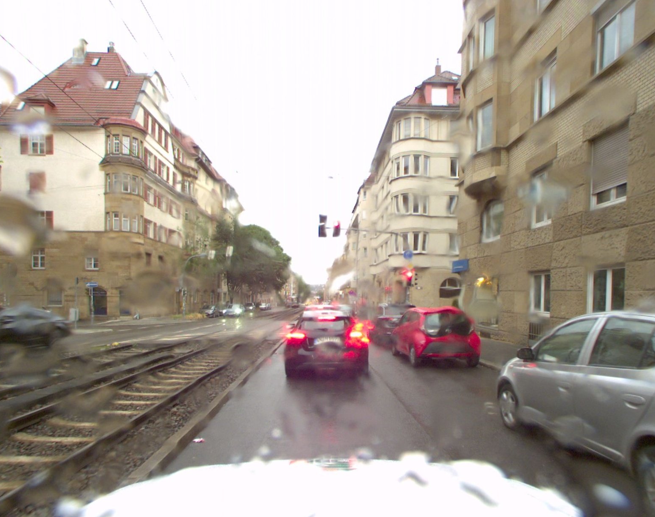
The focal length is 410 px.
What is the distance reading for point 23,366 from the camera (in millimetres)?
9894

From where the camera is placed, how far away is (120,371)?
29.2 feet

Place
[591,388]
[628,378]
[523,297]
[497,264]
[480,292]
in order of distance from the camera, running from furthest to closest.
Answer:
[480,292] → [497,264] → [523,297] → [591,388] → [628,378]

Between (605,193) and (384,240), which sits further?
(384,240)

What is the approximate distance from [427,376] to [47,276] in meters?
37.0

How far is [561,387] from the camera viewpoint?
12.8ft

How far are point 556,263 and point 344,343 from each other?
7352 mm

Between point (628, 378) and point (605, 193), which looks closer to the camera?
point (628, 378)

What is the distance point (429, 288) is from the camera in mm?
35291

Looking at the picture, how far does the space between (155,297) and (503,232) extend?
34.3m

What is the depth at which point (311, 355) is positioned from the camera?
829 centimetres

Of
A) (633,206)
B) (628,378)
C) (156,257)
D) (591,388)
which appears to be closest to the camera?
(628,378)

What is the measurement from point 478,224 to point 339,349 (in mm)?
11944

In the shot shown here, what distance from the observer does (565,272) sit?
11.6m

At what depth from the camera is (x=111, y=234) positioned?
3473 centimetres

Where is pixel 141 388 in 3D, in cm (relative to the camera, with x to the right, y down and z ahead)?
(-369, 253, 779)

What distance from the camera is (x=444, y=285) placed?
4016cm

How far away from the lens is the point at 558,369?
4013 mm

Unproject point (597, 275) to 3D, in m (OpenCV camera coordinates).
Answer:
(6.80, 0.46, 10.65)

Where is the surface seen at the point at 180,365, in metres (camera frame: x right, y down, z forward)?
(-3.92, 2.82, 10.56)

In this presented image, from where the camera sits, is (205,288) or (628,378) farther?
(205,288)

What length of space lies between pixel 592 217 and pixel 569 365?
322 inches

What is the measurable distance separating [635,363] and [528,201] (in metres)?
11.5
